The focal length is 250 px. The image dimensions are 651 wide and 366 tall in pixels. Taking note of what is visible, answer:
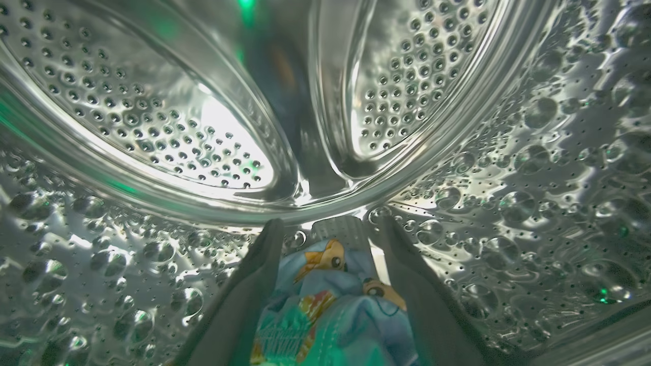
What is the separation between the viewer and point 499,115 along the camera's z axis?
23.4cm

